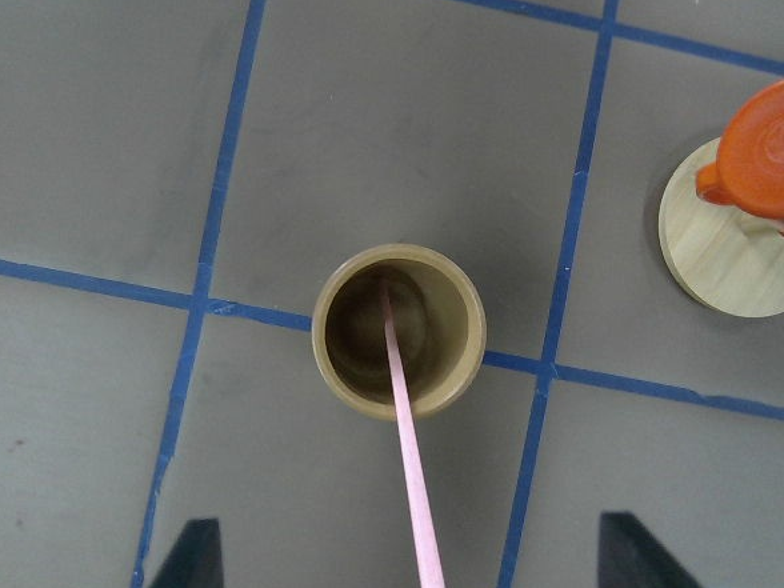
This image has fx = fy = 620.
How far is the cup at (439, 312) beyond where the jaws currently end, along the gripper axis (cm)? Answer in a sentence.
I'd say 21 cm.
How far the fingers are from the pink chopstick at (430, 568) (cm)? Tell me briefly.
My estimate: 6 cm.
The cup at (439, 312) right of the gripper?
yep
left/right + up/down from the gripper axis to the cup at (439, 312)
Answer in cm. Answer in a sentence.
Shift 3 cm right and 3 cm up.
